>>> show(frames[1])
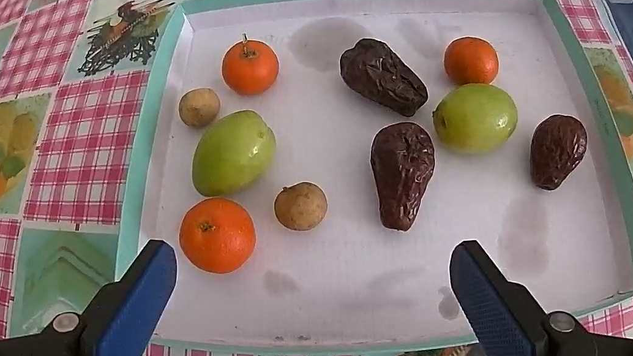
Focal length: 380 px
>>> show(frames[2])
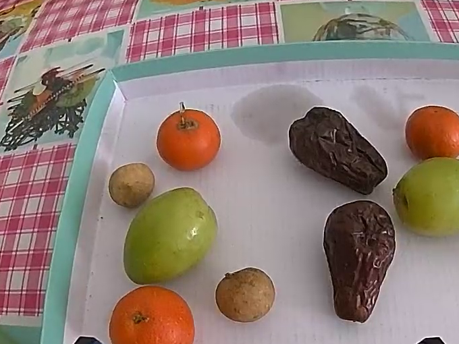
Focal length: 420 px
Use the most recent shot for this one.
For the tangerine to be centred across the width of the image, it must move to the right.
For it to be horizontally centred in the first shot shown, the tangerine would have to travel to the right.
